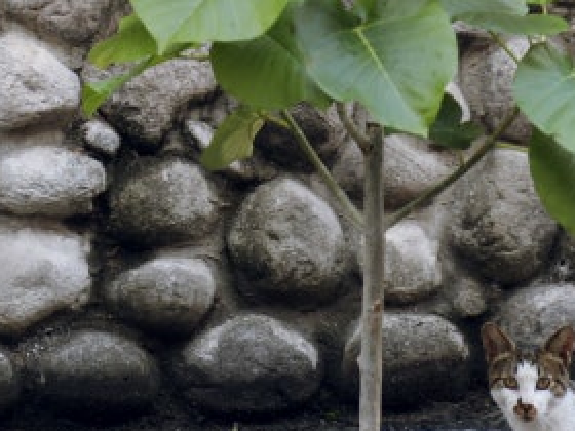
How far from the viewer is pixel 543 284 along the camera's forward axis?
12.0 m

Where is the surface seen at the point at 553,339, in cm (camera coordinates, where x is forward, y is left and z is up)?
(861, -60, -28)

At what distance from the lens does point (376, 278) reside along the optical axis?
7.81 meters

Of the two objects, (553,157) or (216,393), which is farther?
(216,393)

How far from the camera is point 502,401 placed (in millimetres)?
8643

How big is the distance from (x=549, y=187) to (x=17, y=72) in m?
4.04

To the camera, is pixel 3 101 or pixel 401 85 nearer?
pixel 401 85

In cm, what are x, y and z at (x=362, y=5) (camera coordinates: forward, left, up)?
(708, -14, 39)

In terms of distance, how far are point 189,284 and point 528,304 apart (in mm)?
1161

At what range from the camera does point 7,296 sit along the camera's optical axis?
11.2 meters

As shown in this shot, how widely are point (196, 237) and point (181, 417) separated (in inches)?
21.9

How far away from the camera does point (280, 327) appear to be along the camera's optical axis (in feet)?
38.0

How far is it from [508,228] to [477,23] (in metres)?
4.62

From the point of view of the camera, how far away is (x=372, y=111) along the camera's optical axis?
6.63 meters

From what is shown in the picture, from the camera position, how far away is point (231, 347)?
37.7 feet

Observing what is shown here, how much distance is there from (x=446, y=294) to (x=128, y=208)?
119cm

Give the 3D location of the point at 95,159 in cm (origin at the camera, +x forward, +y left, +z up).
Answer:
(1133, 57, 17)

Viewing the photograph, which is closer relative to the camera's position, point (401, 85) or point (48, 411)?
point (401, 85)

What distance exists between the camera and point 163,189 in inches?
446

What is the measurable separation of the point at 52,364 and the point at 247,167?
2.89 feet

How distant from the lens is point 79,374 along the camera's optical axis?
11.3m
